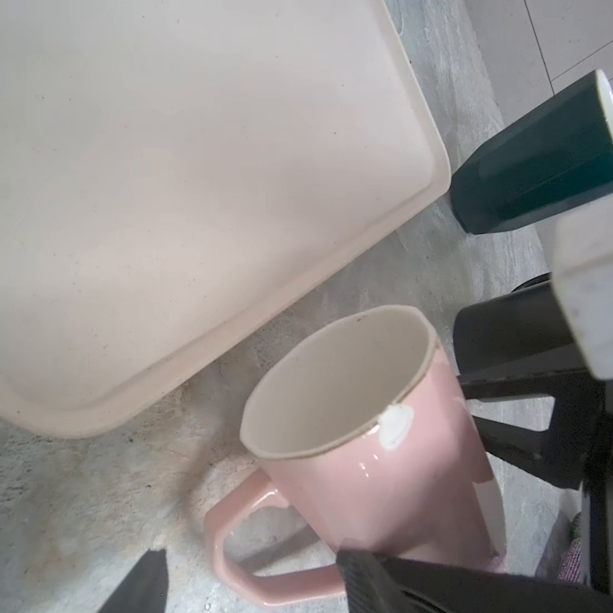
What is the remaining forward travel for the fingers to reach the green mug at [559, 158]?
24.4 cm

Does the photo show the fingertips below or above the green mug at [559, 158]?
Below

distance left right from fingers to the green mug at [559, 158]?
Right 22.3 cm

